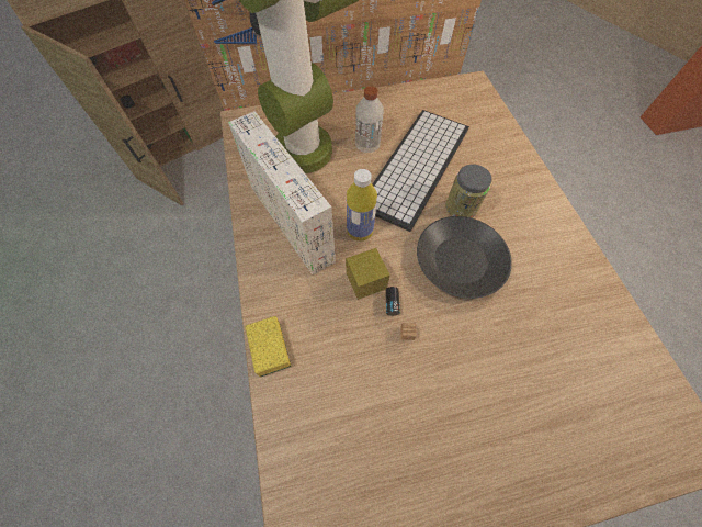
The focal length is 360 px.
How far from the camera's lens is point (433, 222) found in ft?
2.49

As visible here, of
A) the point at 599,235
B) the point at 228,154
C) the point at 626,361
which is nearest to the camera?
the point at 626,361

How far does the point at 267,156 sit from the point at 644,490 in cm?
80.8

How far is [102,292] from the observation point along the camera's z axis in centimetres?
140.8

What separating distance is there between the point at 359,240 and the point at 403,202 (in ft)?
0.44

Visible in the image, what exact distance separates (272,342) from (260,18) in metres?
0.54

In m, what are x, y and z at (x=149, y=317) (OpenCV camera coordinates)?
(-0.762, 0.206, 1.361)

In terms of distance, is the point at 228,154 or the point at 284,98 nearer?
the point at 284,98

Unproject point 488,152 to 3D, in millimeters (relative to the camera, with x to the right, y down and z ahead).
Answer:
(341, -276, 890)

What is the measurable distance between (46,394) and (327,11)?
146.8 centimetres

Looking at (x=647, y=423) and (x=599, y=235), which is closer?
(x=647, y=423)

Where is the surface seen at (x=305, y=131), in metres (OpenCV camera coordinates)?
(-0.099, -0.286, 0.779)

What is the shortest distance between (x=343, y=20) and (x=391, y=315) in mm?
803

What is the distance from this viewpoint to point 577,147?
179.1 cm

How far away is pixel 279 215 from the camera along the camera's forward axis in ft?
2.32

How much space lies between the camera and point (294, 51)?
62.9 cm

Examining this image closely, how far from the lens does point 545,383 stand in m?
0.63

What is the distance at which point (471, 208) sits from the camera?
2.456ft

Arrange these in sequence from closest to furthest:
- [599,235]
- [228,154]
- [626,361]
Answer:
[626,361]
[228,154]
[599,235]

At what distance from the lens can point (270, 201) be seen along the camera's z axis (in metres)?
0.71

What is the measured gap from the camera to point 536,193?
829mm

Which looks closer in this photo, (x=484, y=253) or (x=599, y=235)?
(x=484, y=253)

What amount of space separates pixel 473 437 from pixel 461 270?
0.31 metres
